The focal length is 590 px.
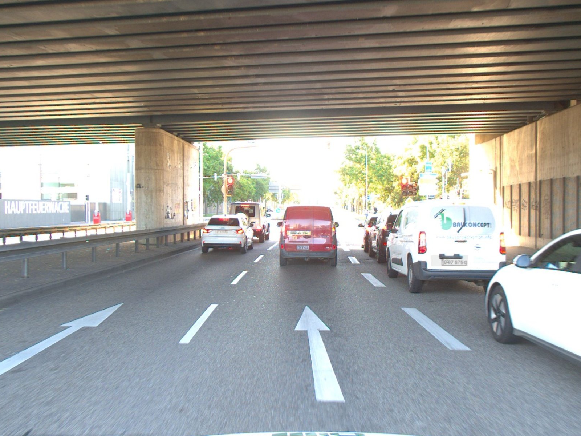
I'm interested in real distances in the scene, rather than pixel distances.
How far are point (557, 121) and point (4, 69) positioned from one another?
17.3m

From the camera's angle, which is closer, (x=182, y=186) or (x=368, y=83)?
(x=368, y=83)

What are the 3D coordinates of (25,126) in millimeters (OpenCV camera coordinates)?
(-12102, -3985, 26698)

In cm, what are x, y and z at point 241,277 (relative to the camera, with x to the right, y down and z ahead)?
(-122, 140, 1455)

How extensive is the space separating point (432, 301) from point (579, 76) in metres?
9.34

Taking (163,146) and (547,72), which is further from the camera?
(163,146)

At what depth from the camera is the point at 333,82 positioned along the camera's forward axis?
56.6ft

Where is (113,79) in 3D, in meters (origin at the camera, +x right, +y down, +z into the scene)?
(-4.93, -3.69, 16.31)

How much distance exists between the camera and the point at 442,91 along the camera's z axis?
18.7 meters

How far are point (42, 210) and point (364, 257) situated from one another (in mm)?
44150

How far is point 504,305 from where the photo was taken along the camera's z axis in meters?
7.37

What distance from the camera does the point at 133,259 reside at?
1725 cm

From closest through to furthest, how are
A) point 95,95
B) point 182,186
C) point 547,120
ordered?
point 95,95
point 547,120
point 182,186

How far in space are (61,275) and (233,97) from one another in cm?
882

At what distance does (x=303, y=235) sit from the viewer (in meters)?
17.4

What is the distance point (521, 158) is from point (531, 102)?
2.21m

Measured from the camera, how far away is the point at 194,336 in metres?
7.47

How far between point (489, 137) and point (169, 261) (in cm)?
1895

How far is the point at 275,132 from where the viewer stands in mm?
28498

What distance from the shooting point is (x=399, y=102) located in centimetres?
2081

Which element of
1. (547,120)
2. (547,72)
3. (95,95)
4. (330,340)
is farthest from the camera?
(547,120)

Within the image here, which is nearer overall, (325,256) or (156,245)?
(325,256)

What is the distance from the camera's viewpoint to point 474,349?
6960 mm
